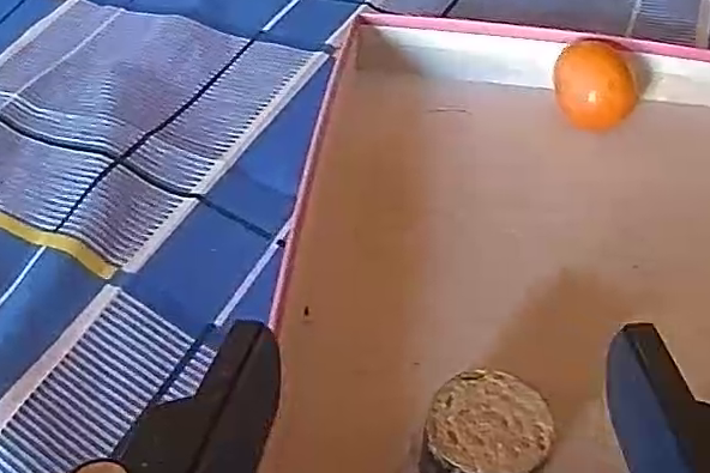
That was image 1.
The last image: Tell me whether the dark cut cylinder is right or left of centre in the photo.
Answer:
Right.
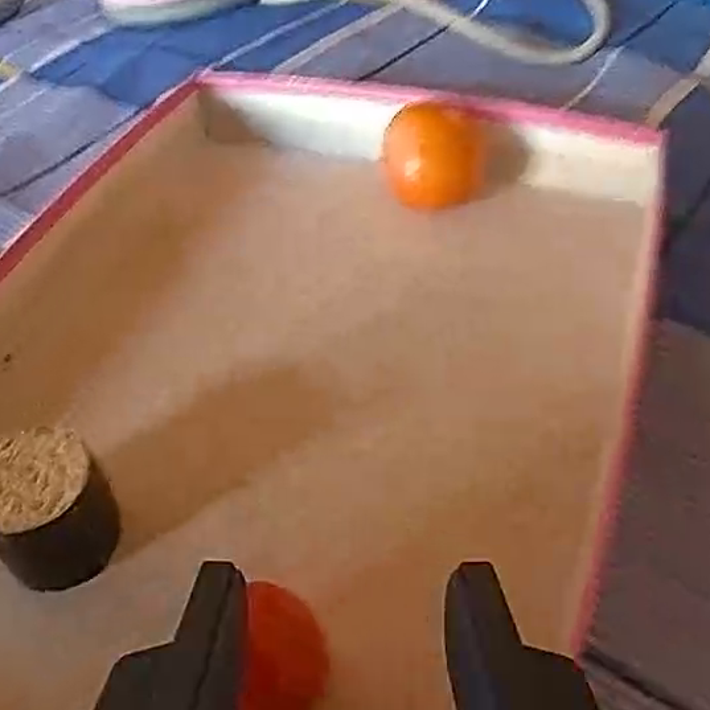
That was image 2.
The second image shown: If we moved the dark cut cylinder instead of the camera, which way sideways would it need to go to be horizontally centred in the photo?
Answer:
Right.
